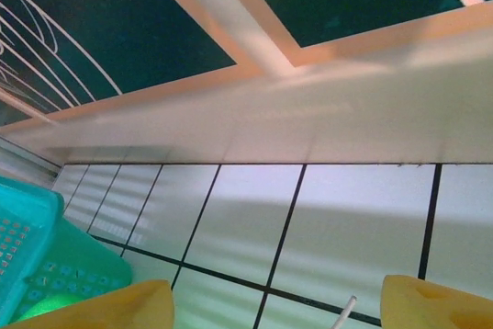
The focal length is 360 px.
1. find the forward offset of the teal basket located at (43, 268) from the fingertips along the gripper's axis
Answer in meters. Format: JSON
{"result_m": 0.129}
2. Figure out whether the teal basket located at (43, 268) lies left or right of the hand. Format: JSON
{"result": "left"}
